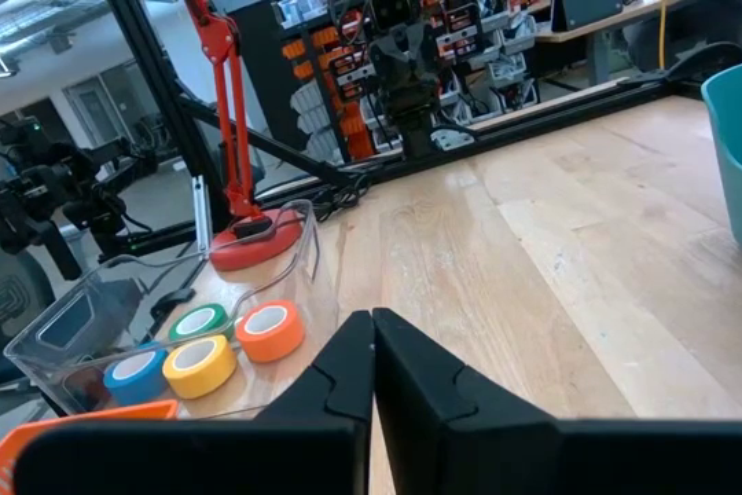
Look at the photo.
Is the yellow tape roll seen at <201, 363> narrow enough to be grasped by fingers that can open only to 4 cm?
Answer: no
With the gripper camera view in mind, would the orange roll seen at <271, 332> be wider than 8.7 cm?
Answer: no
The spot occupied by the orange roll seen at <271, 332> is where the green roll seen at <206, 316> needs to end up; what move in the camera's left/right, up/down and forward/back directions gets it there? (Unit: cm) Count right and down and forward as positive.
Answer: 7.7, 0.3, -7.2
